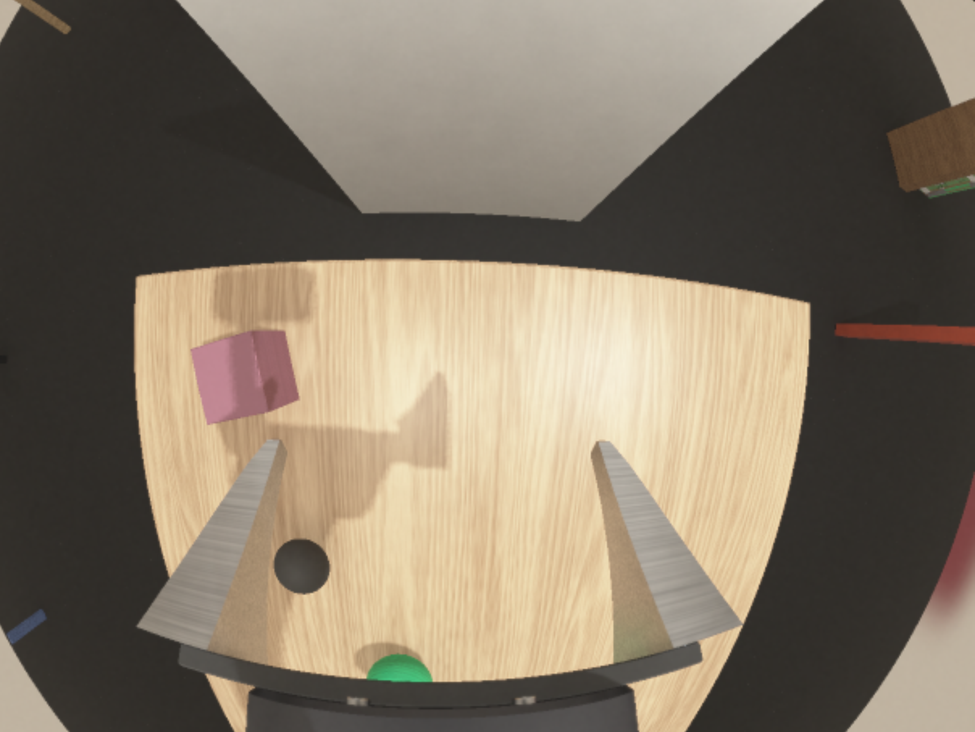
sideways move needed to align with the ball at (302, 566)?
a) left 10.1 centimetres
b) right 10.1 centimetres
a) left 10.1 centimetres
Does the cube at (244, 375) lie on the left-hand or right-hand side of the gripper?
a) left
b) right
a) left
How far apart sideways are the gripper tips and the point at (683, 446), and in what direction?
a) left 17.9 centimetres
b) right 17.9 centimetres
b) right 17.9 centimetres
How far in the gripper's pointing direction does the ball at (302, 566) lie beyond the fingertips?
0.6 centimetres.
